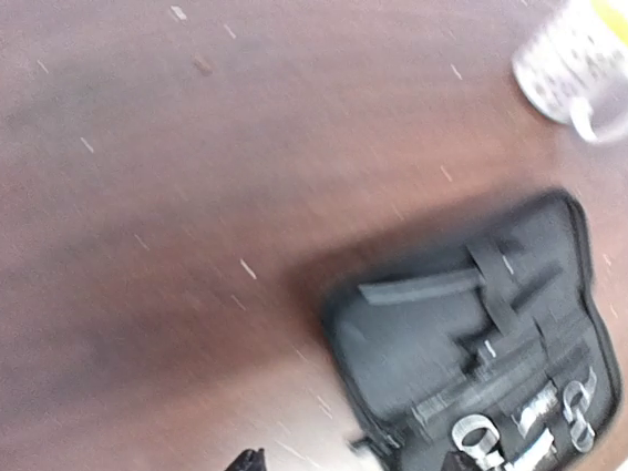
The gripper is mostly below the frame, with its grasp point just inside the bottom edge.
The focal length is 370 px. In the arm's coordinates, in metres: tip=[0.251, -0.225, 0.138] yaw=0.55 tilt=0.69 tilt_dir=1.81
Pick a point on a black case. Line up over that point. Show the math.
Black case: pixel (405, 326)
Going straight down, the gripper lands at: (302, 410)
Offset right in the image: about 0.057 m
Offset up in the image: about 0.051 m
Image right, in the arm's axes = (cos(yaw), sin(yaw)) = (cos(0.55), sin(0.55)) = (0.853, 0.523)
Image up, in the arm's axes = (-sin(yaw), cos(yaw)) = (-0.523, 0.853)
Move = offset right * image right + offset up * image up = 0.057 * (0.853, 0.523) + 0.051 * (-0.523, 0.853) = (0.022, 0.073) m
Target = tip + move = (0.251, -0.225) + (0.022, 0.073) = (0.273, -0.152) m
Length of the move = sqrt(0.022^2 + 0.073^2) = 0.076 m
Lined up already (within 0.02 m)? 0.076 >= 0.02, so no
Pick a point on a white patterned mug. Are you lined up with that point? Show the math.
White patterned mug: pixel (586, 49)
Going straight down, the gripper lands at: (302, 410)
Offset right in the image: about 0.203 m
Offset up in the image: about 0.264 m
Image right, in the arm's axes = (cos(yaw), sin(yaw)) = (cos(0.55), sin(0.55)) = (0.853, 0.523)
Image up, in the arm's axes = (-sin(yaw), cos(yaw)) = (-0.523, 0.853)
Move = offset right * image right + offset up * image up = 0.203 * (0.853, 0.523) + 0.264 * (-0.523, 0.853) = (0.035, 0.331) m
Target = tip + move = (0.251, -0.225) + (0.035, 0.331) = (0.286, 0.106) m
Length of the move = sqrt(0.035^2 + 0.331^2) = 0.333 m
Lined up (within 0.02 m)? 0.333 >= 0.02, so no
